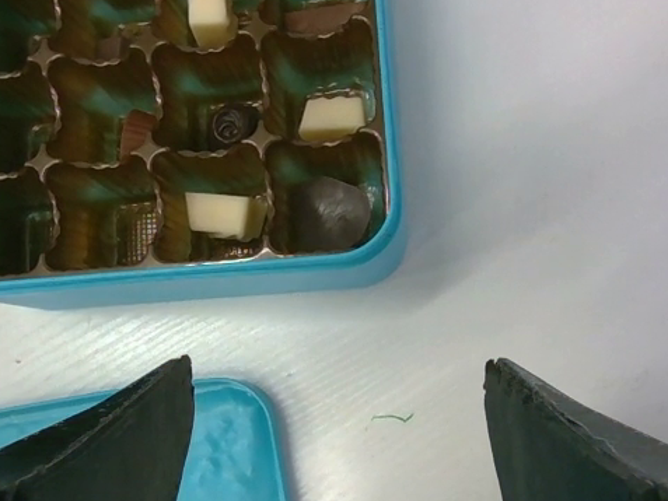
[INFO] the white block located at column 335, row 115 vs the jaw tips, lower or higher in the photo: higher
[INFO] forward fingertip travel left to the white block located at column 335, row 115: 125 millimeters
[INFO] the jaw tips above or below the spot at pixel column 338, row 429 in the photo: above
